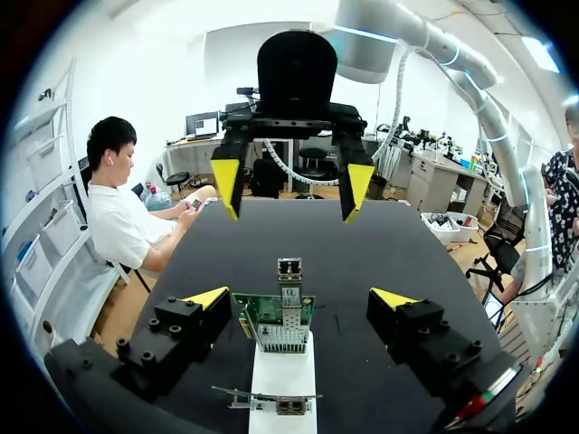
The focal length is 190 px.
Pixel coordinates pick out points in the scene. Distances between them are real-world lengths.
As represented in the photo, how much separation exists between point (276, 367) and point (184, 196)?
2.710m

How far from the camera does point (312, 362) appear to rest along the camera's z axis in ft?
0.648

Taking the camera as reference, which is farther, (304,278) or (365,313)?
(304,278)

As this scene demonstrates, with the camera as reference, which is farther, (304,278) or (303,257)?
(303,257)

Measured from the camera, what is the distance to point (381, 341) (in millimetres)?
225

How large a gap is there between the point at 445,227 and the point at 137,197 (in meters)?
2.417

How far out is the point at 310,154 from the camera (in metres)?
2.129

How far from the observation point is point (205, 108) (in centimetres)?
240.3

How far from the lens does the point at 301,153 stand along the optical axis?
2.150m

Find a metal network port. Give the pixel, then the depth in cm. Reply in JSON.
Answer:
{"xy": [291, 316], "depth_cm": 14.8}

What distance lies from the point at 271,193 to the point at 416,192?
5.536ft

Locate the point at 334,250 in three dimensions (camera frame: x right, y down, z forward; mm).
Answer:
(78, 64, 403)

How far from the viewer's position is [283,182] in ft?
8.023

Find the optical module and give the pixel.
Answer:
(289, 269)

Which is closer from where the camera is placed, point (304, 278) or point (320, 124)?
point (320, 124)

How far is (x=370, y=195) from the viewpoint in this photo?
7.654 feet

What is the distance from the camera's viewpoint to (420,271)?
0.341 m

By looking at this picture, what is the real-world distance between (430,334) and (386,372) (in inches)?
8.76

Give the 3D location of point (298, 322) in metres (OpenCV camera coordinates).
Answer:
(0.001, 0.091, 0.154)

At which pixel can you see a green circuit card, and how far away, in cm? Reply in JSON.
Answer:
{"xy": [272, 310], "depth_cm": 14.7}
